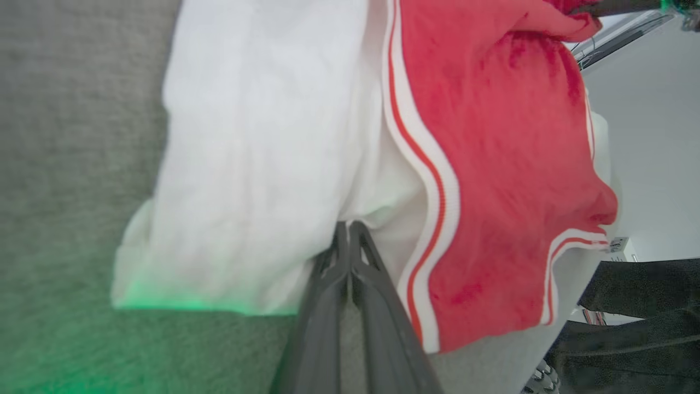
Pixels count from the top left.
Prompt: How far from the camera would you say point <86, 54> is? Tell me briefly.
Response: Relative to the camera, point <86, 54> sits at a depth of 61 millimeters.

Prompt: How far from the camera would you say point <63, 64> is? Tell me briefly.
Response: Relative to the camera, point <63, 64> sits at a depth of 58 millimeters.

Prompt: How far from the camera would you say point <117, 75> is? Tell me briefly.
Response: Relative to the camera, point <117, 75> sits at a depth of 64 millimeters.

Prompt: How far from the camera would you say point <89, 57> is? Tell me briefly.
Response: Relative to the camera, point <89, 57> sits at a depth of 61 millimeters.

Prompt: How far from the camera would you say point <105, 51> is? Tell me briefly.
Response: Relative to the camera, point <105, 51> sits at a depth of 64 millimeters.

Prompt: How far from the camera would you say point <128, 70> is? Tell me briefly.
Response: Relative to the camera, point <128, 70> sits at a depth of 66 millimeters.

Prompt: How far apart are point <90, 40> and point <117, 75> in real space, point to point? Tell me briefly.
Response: The Euclidean distance from point <90, 40> to point <117, 75> measures 10 millimeters.

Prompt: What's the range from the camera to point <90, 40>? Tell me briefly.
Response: The camera sees point <90, 40> at a depth of 62 millimeters.

